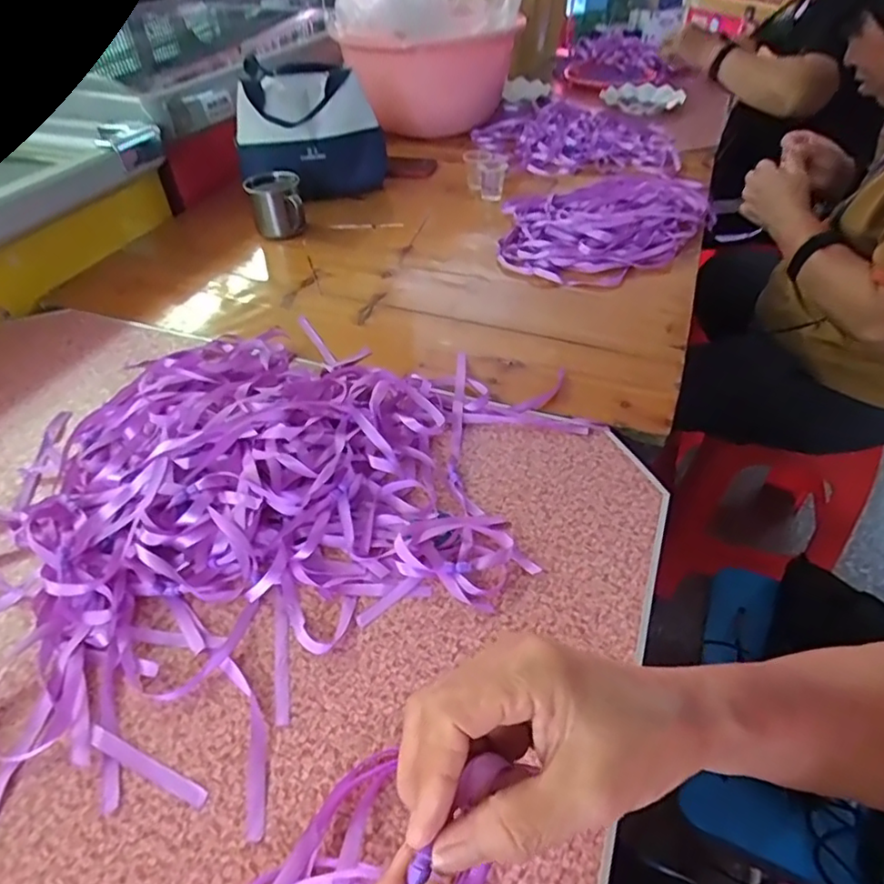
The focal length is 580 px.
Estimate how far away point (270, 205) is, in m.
0.87
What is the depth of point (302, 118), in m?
0.93
